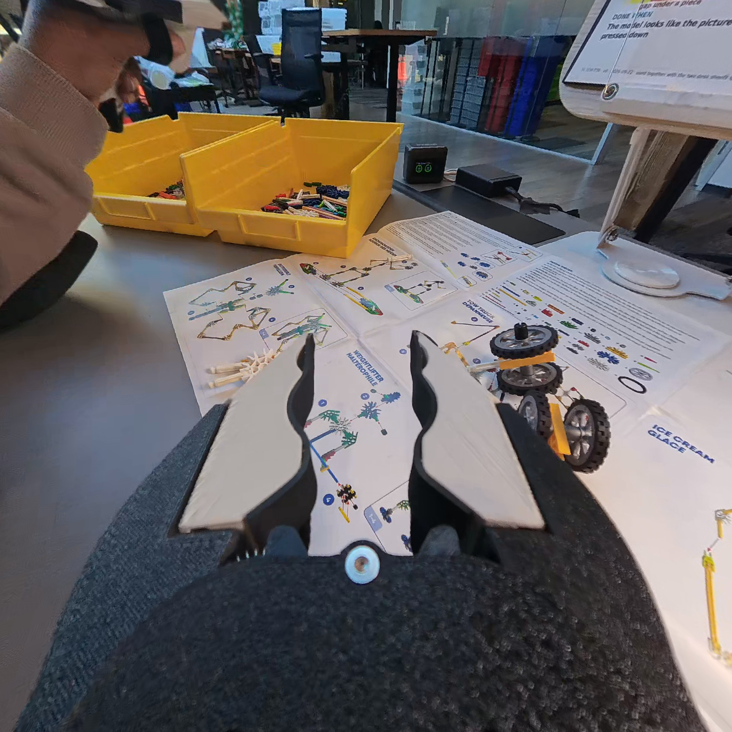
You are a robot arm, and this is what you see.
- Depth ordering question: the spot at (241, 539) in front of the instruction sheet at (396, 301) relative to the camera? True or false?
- True
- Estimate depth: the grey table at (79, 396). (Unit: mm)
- 245 millimetres
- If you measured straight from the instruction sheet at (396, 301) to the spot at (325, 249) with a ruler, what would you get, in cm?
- 13.2 centimetres
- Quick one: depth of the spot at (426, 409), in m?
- 0.104 metres
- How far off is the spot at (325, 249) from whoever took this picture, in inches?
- 15.6 inches
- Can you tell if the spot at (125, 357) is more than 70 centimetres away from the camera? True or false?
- False
